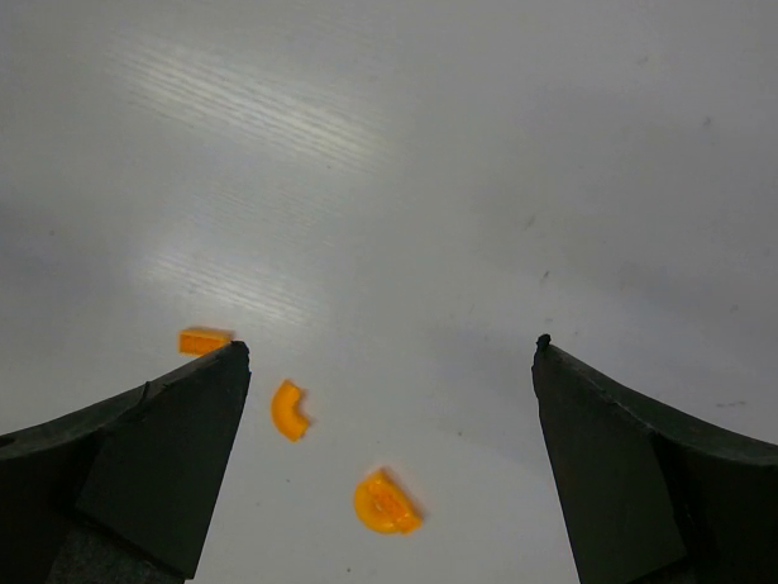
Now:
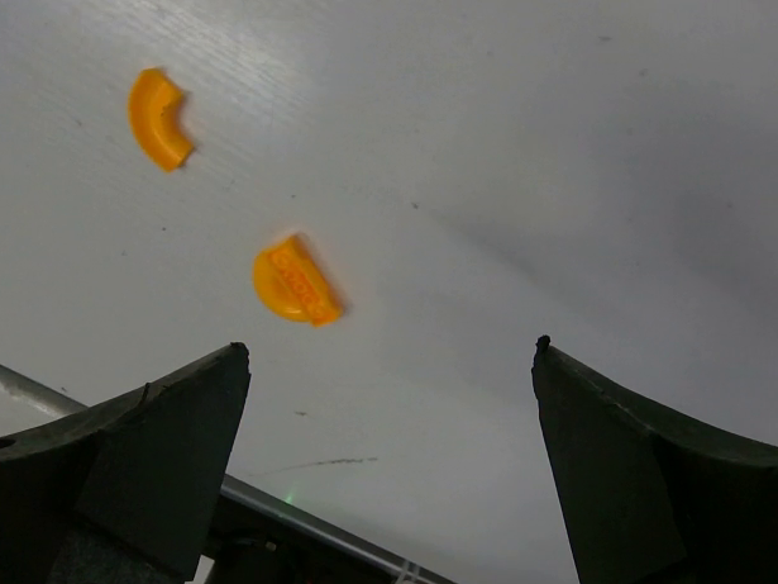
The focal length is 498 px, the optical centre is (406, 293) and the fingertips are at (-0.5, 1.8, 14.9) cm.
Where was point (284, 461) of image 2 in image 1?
out of view
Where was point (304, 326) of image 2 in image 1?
[395, 535]
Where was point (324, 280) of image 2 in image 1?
[407, 498]
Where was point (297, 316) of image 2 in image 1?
[390, 529]
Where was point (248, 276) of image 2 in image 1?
[351, 505]
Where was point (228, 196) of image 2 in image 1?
[333, 449]
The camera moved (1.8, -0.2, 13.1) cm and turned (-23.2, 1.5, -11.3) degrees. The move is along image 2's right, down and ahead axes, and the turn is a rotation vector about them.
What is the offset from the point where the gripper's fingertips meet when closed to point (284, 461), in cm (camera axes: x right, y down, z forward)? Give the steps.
Same point in image 1: out of view, so can't triangulate
Depth ≈ 33.8 cm
Right of the camera = (x - centre x) * depth / focal length = (284 - 406) * 33.8 / 498 = -8.3 cm
Down from the camera = (y - centre y) * depth / focal length = (461 - 293) * 33.8 / 498 = 11.4 cm
From the fingertips = (right, down, depth) - fingertips = (-8.3, 11.4, 33.8) - (-0.5, 1.8, 14.9) = (-7.8, 9.6, 18.9) cm
Would the fingertips close on that exact spot? no
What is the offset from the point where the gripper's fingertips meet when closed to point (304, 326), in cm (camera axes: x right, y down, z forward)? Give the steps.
Same point in image 1: (395, 535)
Lens distortion: small
With the camera's turn undone = (395, 535) rotated by (23.2, -1.5, 11.3) degrees = (360, 311)
Disparity in x = 360 - 304 = 56 px
Pixels from centre = 360 - 406 = -46 px
Depth = (focal length * move right - pixels from centre * move ahead) / disparity = (498 * 1.8 - (-46) * 13.1) / 56 = (896.4 - (-602.6)) / 56 = 1499 / 56 = 26.8 cm
Right of the camera = (x - centre x) * depth / focal length = (304 - 406) * 26.8 / 498 = -5.5 cm
Down from the camera = (y - centre y) * depth / focal length = (326 - 293) * 26.8 / 498 = 1.8 cm
From the fingertips = (right, down, depth) - fingertips = (-5.5, 1.8, 26.8) - (-0.5, 1.8, 14.9) = (-5.0, 0.0, 11.9) cm
Would the fingertips close on that exact spot? no
